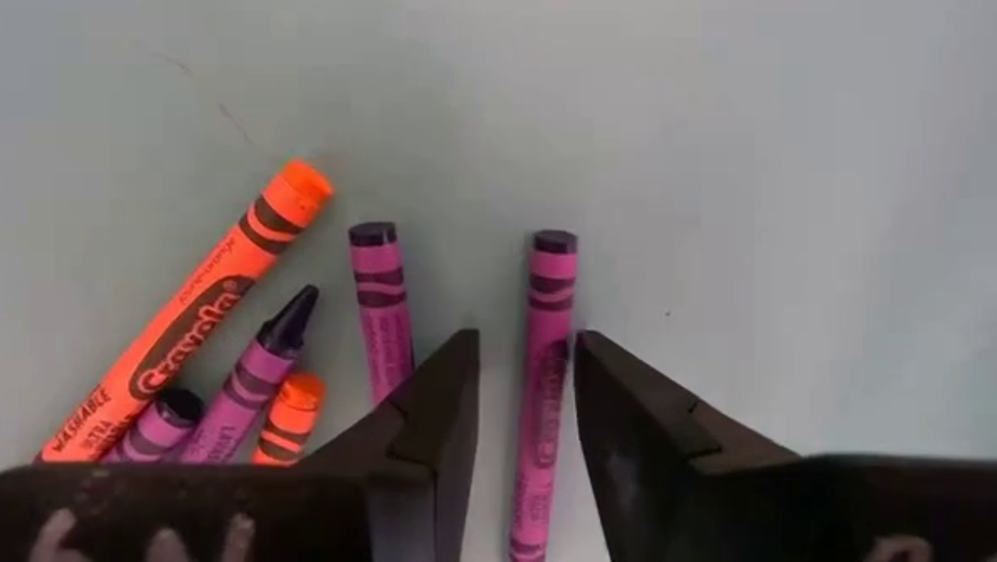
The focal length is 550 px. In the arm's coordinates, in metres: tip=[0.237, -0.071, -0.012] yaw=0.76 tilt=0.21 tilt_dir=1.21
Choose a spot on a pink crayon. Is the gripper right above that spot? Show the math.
Pink crayon: at (543, 384)
Spot straight below the gripper: (517, 355)
Error right in the picture ≈ 0.005 m
Error up in the picture ≈ -0.005 m
Picture right, in the arm's axes = (cos(yaw), sin(yaw)) = (cos(0.76), sin(0.76)) = (0.725, 0.689)
Picture up, in the arm's axes = (-sin(yaw), cos(yaw)) = (-0.689, 0.725)
Move = error right × picture right + error up × picture up = 0.005 × (0.725, 0.689) + (-0.005) × (-0.689, 0.725) = (0.007, 0.000) m
New position = tip + move = (0.237, -0.071) + (0.007, 0.000) = (0.244, -0.071) m
Length of the move = √(0.007² + 0.000²) = 0.007 m
Lined up (within 0.02 m)? 0.007 < 0.02, so yes
